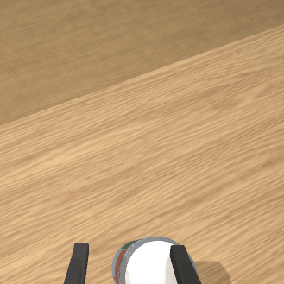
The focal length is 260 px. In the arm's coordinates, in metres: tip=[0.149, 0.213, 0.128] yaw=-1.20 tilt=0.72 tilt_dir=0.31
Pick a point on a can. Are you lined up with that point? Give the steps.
Can: at (149, 280)
Where the gripper would land if it went straight down: (108, 249)
Offset right in the image ≈ 0.027 m
Offset up in the image ≈ -0.022 m
Image right, in the arm's axes = (cos(yaw), sin(yaw)) = (cos(-1.20), sin(-1.20)) = (0.362, -0.932)
Image up, in the arm's axes = (-sin(yaw), cos(yaw)) = (0.932, 0.362)
Move = offset right × image right + offset up × image up = 0.027 × (0.362, -0.932) + (-0.022) × (0.932, 0.362) = (-0.011, -0.033) m
New position = tip + move = (0.149, 0.213) + (-0.011, -0.033) = (0.138, 0.180) m
Length of the move = √((-0.011)² + (-0.033)²) = 0.035 m
Lined up (within 0.02 m)? 0.035 ≥ 0.02, so no
